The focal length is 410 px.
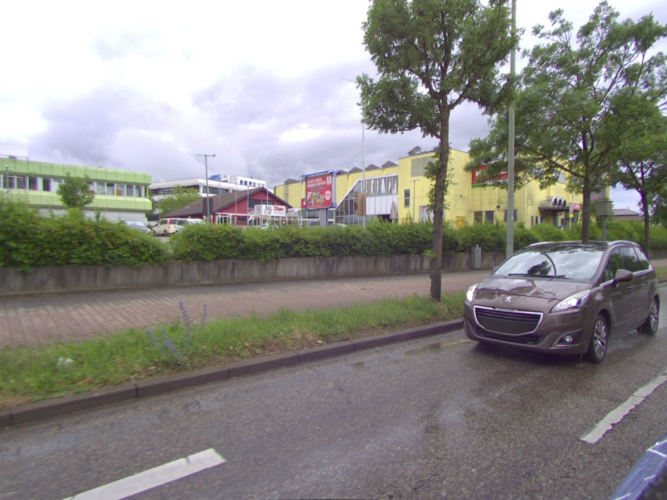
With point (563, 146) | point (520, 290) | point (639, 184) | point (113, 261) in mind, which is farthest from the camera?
point (639, 184)

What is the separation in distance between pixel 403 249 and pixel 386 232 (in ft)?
3.84

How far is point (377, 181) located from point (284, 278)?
150 feet

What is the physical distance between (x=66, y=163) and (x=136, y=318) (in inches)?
1978

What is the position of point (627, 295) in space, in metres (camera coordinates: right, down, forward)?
(4.26, 0.63, 6.04)

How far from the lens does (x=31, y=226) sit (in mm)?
8914

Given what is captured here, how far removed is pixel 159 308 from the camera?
789cm

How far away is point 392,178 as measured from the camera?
2162 inches

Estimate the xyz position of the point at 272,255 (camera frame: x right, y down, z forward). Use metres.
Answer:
(-1.90, 0.17, 12.89)

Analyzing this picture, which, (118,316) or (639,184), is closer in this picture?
(118,316)

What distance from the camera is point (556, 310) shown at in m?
5.29

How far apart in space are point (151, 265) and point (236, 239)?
2.50 meters

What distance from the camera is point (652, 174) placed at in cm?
2007

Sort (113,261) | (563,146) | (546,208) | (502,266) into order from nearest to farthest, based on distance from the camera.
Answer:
(502,266) < (113,261) < (563,146) < (546,208)

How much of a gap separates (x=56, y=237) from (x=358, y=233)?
9466 mm

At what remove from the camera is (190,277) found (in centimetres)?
1127

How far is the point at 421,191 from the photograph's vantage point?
51.1 m

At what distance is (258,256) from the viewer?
12594 mm

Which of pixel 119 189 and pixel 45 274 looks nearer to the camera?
pixel 45 274

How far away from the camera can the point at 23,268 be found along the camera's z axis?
28.8ft

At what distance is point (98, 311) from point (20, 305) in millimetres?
1703

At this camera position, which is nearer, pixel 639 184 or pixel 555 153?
pixel 555 153

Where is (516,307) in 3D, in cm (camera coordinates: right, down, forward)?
(249, 75, 569)
